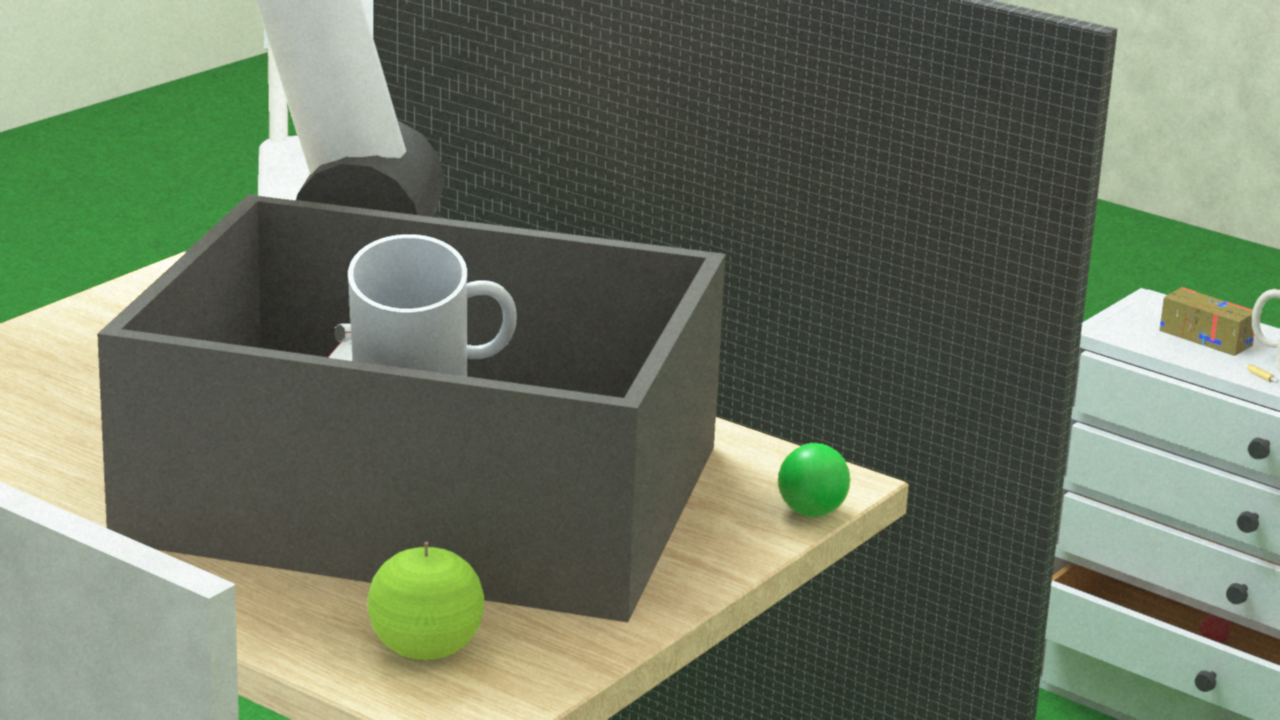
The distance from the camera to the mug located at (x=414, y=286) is 1.96 meters.
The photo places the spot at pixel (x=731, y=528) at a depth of 2.02 meters.
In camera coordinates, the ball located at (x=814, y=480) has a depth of 2.01 meters.
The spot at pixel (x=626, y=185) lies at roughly 2.51 meters from the camera.
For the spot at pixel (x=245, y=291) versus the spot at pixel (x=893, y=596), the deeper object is the spot at pixel (x=893, y=596).
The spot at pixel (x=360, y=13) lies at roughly 2.18 meters from the camera.
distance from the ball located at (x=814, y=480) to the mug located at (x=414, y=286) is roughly 0.34 meters
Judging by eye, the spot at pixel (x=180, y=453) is 1.92 meters from the camera.
